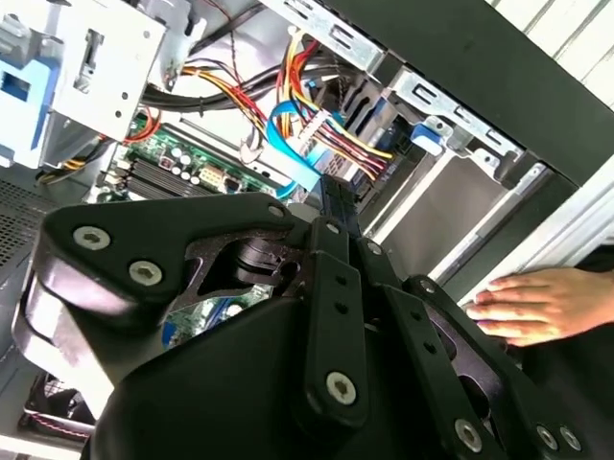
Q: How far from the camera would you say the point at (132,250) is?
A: The point at (132,250) sits about 0.073 meters away.
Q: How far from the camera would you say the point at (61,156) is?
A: The point at (61,156) sits about 0.211 meters away.
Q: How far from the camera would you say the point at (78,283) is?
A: The point at (78,283) sits about 0.065 meters away.
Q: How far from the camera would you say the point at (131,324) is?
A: The point at (131,324) sits about 0.068 meters away.
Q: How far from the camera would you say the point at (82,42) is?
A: The point at (82,42) sits about 0.163 meters away.
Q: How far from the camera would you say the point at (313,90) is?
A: The point at (313,90) sits about 0.330 meters away.
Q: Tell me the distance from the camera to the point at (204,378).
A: 0.063 meters or so.
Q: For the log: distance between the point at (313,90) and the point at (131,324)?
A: About 0.298 meters.
